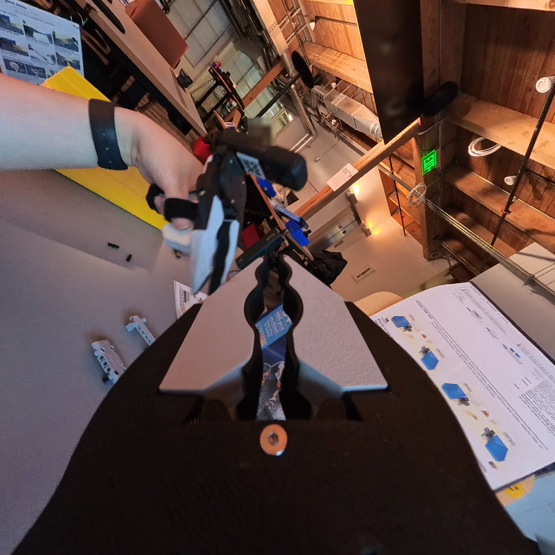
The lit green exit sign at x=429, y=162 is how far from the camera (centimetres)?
367.9 cm.
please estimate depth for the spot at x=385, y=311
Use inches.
18.5 in.
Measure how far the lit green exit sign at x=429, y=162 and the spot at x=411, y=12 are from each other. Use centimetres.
195.1 cm.
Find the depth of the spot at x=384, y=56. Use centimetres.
244.9 cm.
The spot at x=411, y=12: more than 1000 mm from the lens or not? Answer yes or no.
Yes.
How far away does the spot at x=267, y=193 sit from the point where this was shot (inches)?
116.7 in.
